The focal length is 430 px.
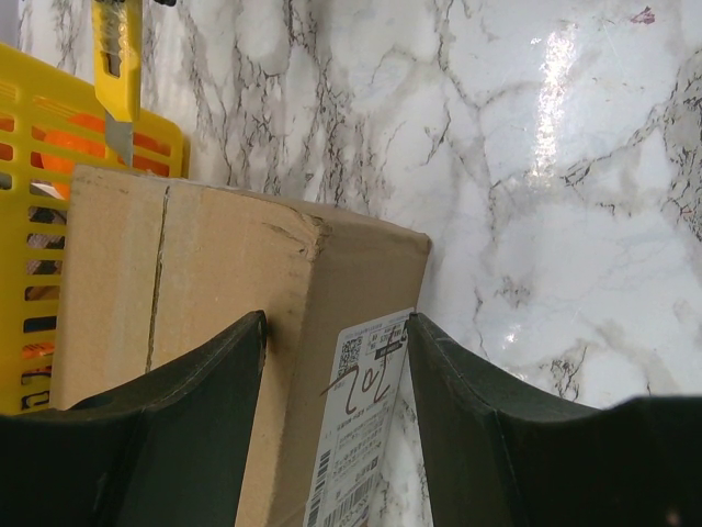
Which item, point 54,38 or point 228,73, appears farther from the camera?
point 54,38

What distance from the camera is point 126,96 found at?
17.9 centimetres

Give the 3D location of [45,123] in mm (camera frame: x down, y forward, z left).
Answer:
(-79, 231, 168)

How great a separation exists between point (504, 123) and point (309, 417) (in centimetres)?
16.4

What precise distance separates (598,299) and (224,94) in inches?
10.74

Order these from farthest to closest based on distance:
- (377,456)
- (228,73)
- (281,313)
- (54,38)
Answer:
(54,38), (228,73), (377,456), (281,313)

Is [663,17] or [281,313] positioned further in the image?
[663,17]

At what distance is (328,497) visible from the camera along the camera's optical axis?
0.196m

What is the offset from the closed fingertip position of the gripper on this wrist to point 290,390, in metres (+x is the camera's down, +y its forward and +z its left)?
(0.023, 0.000, 0.016)

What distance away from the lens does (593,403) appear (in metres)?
0.194

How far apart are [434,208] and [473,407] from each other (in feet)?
0.558

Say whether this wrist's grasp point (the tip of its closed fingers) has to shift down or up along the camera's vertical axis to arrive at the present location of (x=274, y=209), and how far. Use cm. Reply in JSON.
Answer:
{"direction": "up", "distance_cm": 3.9}

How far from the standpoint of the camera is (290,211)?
146 millimetres

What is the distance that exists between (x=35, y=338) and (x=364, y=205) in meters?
0.203

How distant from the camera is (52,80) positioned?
23.2 centimetres

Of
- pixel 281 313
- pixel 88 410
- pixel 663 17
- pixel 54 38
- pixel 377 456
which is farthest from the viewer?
pixel 54 38

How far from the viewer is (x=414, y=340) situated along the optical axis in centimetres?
13.3

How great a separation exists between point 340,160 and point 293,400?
15.5 cm

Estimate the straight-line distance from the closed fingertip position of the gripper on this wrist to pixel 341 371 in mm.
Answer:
36

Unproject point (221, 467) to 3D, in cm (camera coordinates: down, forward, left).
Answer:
(4.6, 10.0, 3.1)

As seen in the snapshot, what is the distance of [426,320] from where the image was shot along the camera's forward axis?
13.3 cm

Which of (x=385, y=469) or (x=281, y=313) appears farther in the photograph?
(x=385, y=469)

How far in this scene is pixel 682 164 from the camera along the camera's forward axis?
0.175 m

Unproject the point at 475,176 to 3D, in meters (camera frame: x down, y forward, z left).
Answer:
(-0.047, 0.218, -0.062)

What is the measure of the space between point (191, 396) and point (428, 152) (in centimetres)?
18.7

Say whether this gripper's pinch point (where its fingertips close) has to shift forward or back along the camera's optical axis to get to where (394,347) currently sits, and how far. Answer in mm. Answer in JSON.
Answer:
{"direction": "forward", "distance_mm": 71}

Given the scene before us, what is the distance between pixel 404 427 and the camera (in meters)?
0.242
